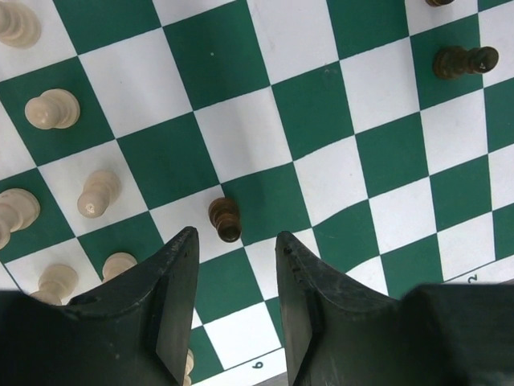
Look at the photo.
> How far is the board at [273, 104] located from the dark brown pawn at [458, 62], in millimetres? Digits only.
88
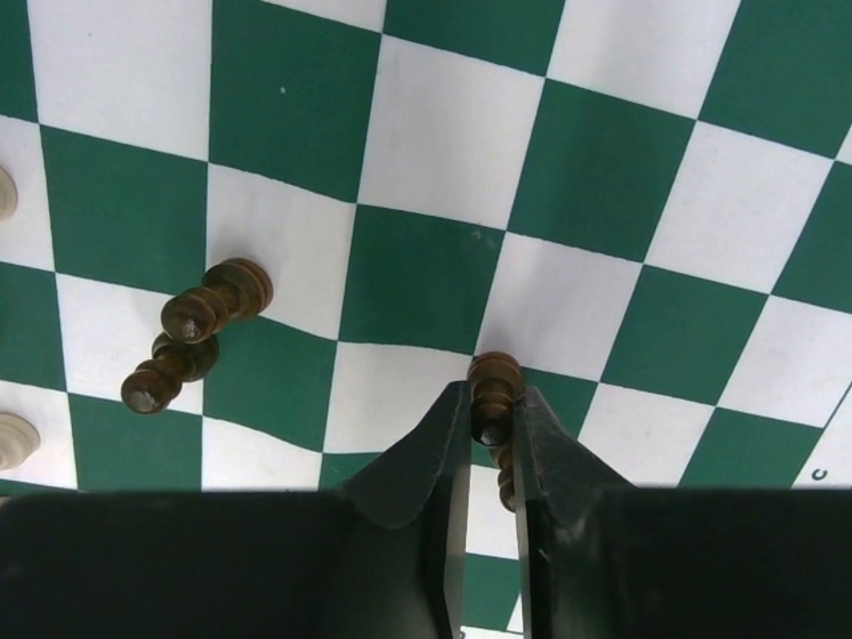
> How far is the green-and-white checked board at [679, 196] located from the pawn at [232, 296], in millimetres? Digits only.
111
